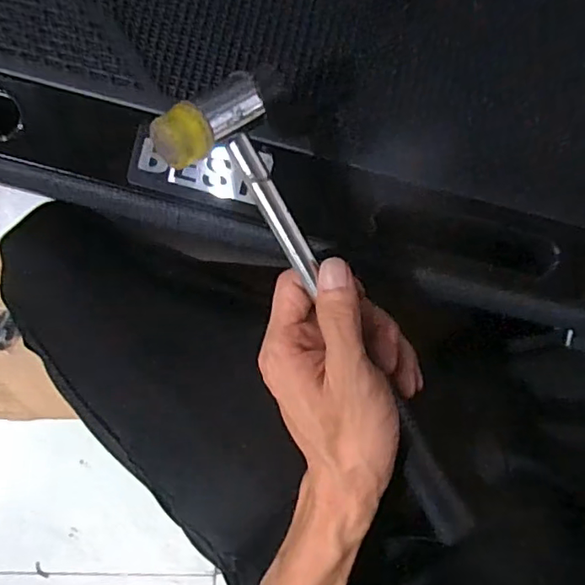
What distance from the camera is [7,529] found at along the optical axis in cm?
62.5

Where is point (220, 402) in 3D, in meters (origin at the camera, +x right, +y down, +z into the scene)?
(-0.055, 0.084, 0.414)

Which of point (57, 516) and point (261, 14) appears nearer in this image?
point (261, 14)

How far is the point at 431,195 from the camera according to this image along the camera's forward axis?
307 millimetres

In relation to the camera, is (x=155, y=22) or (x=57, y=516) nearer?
(x=155, y=22)

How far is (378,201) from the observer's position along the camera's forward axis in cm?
30.6

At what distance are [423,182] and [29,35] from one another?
23.1 centimetres

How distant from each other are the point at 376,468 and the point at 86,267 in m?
0.274

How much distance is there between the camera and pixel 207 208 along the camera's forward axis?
0.302 meters

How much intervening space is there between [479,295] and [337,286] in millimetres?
104

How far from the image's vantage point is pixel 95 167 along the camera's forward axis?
0.304 meters

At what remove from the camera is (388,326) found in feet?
0.910

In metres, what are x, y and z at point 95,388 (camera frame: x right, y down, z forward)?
(-0.154, 0.075, 0.426)

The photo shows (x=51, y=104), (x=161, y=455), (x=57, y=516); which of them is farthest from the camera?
(x=57, y=516)

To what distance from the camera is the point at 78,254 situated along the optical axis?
0.423m

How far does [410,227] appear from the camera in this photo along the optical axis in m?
0.309

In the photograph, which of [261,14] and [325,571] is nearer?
[325,571]

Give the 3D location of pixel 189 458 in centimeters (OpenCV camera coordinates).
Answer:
(-7.8, 12.6, 41.1)

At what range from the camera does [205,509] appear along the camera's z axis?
1.320 feet

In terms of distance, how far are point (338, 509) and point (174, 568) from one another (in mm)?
441

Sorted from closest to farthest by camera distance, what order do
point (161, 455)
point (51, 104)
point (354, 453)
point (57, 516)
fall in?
point (354, 453) < point (51, 104) < point (161, 455) < point (57, 516)

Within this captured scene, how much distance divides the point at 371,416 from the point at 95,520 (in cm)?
49.8

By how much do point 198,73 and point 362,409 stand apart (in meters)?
0.200
